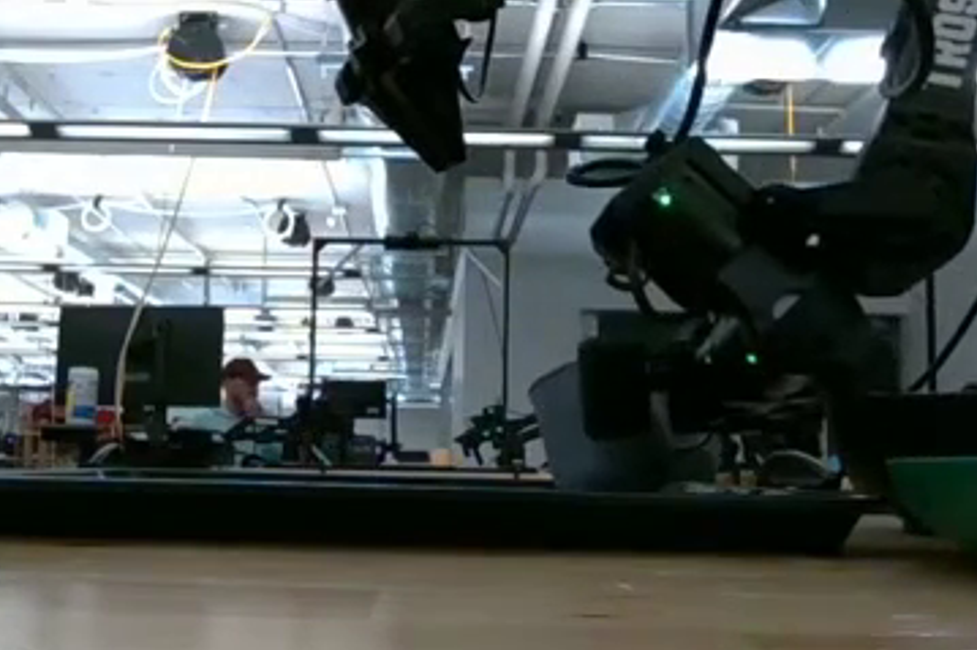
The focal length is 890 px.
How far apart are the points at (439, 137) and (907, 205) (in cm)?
29.5
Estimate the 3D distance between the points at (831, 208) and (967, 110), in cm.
8.6
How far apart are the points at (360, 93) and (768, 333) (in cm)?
39.4
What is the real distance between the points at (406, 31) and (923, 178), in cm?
28.1
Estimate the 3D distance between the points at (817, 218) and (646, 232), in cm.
7.8
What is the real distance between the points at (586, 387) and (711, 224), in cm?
13.7
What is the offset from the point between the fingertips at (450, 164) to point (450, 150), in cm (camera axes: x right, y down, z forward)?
-0.1, -0.4, -2.3
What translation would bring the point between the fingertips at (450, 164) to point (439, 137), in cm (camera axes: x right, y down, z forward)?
-0.8, -1.1, -2.9
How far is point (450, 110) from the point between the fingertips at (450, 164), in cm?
4.3
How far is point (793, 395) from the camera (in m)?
0.47
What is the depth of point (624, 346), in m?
0.53
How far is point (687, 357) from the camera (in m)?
0.54
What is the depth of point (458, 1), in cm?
51.7
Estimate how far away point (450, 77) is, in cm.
58.0
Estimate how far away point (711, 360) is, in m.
0.48
